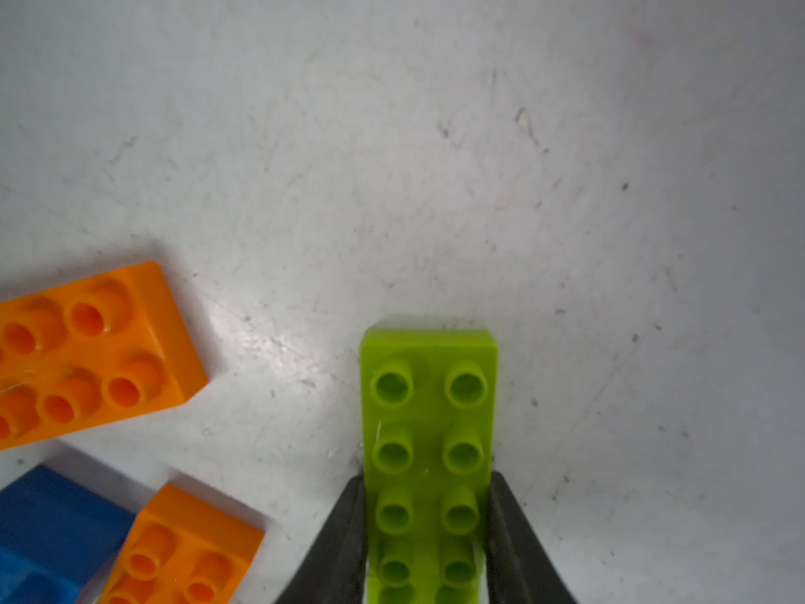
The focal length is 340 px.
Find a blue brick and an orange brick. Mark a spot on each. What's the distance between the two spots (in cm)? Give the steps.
Blue brick: pixel (36, 542), depth ≈ 8.5 cm
Orange brick: pixel (73, 357), depth ≈ 7.5 cm
Offset in the image plane ≈ 5.0 cm
Depth offset = 8.5 - 7.5 = 1.0 cm
Distance = √(offset in the image plane² + depth offset²) = √(5.0² + 1.0²) = 5.1 cm
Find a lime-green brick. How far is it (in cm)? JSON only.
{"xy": [429, 372], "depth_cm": 7.6}
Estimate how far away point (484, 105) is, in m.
0.073
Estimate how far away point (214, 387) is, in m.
0.088
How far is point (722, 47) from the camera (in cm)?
7.1
